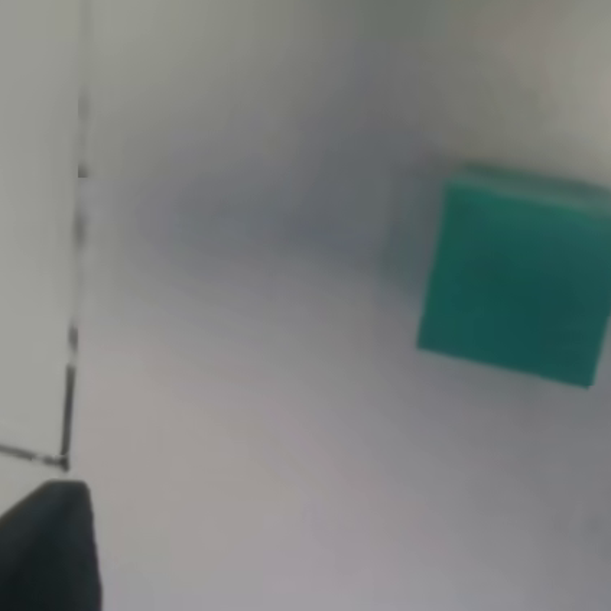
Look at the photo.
required lateral move for the green cube near x=525, y=276 ... Right
approach-axis distance from the jaw tips to the green cube near x=525, y=276 ... 7.5 cm
wrist cam up-down from the tool axis to the green cube near x=525, y=276 ... Up by 0.6 cm
